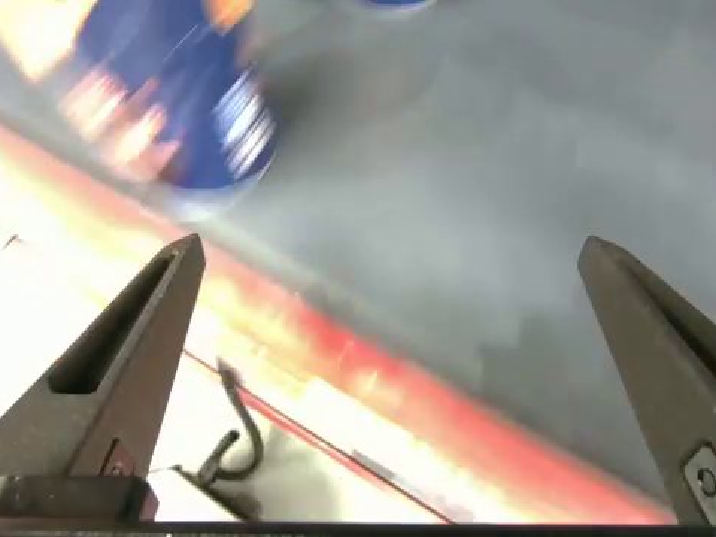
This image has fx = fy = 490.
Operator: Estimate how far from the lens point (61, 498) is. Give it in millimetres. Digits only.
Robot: 59
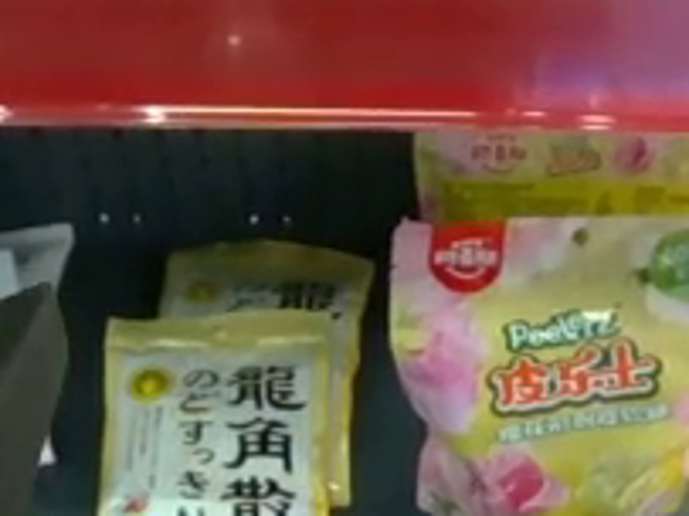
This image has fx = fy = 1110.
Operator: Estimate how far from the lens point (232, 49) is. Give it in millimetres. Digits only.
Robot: 255
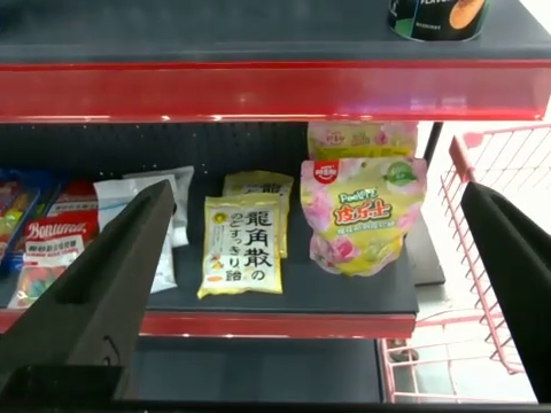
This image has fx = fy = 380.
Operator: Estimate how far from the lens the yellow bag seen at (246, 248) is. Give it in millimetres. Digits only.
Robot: 623
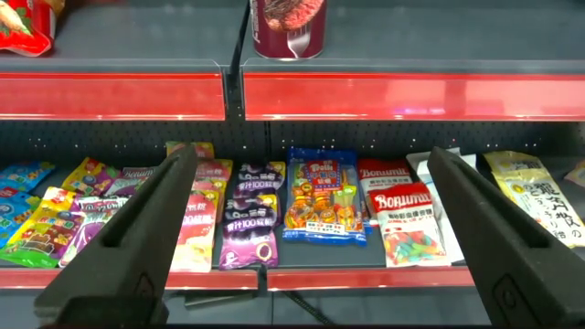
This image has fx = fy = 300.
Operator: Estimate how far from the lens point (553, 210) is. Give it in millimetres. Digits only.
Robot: 639
